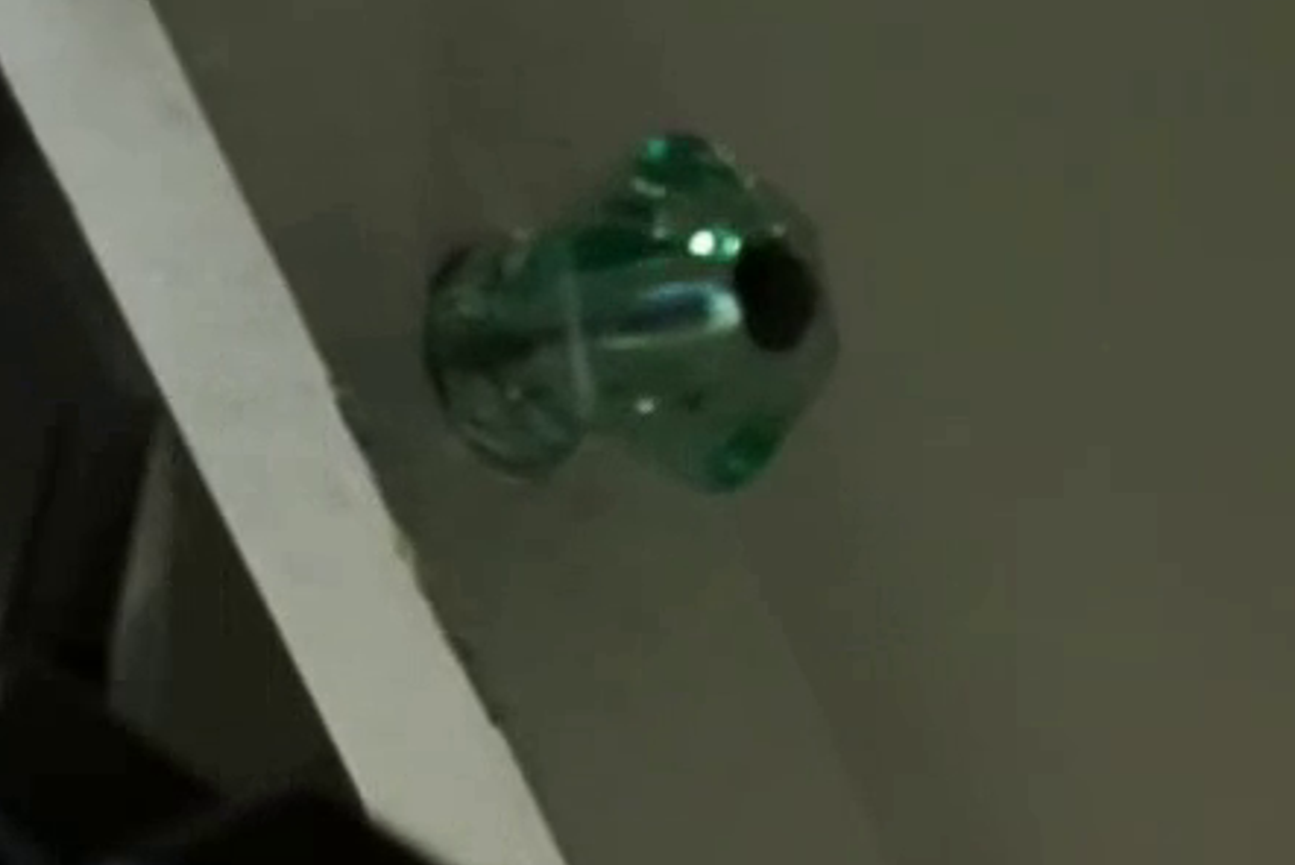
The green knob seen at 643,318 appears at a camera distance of seventeen centimetres.
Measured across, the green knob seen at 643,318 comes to three centimetres.
